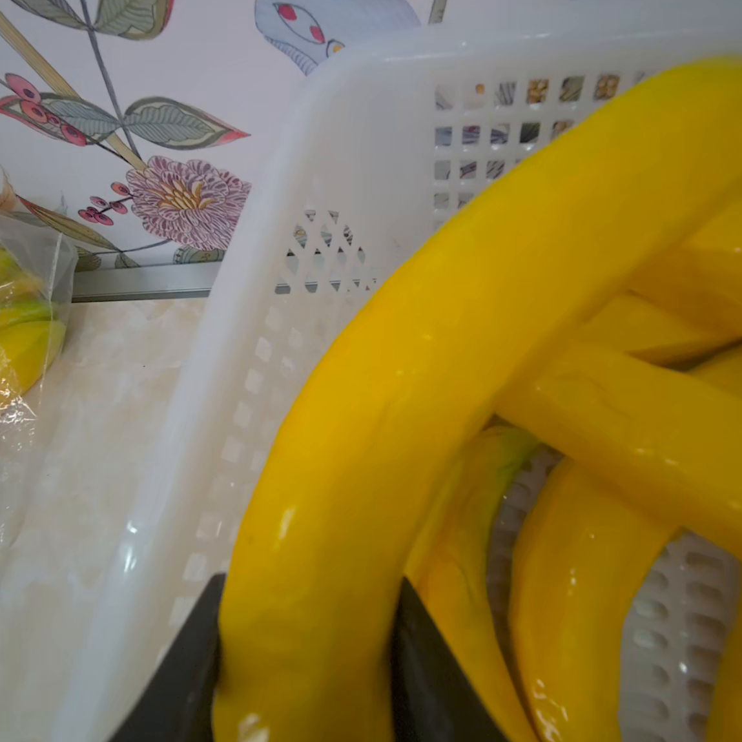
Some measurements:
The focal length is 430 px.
1. To centre the yellow banana at (591, 543) in the photo, should the camera be panned left or right?
right
2. To push the yellow banana at (591, 543) off the farther of the photo's left and right edges, which side of it do I poke, right or left?
right
